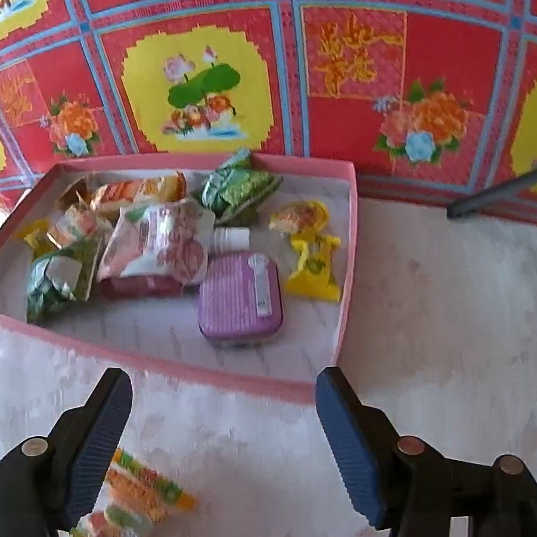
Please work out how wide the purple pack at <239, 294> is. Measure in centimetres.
4.6 cm
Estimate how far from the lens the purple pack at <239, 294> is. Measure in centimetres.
20.6 cm
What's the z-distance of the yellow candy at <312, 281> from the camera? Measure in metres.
0.208 m
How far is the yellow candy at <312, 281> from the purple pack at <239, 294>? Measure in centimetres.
4.3 cm
